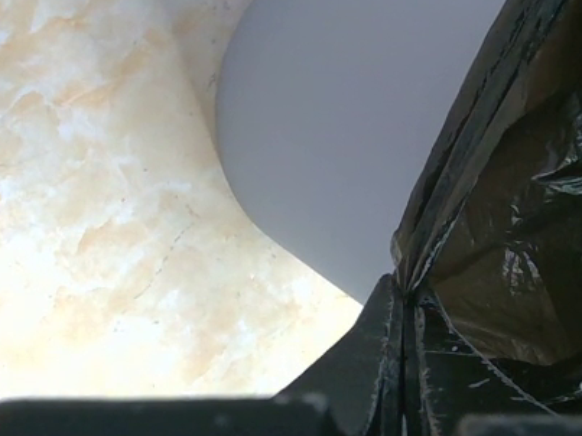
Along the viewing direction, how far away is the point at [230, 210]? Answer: 0.365 m
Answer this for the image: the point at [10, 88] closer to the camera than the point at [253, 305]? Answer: yes
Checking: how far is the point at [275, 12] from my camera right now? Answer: 0.307 m
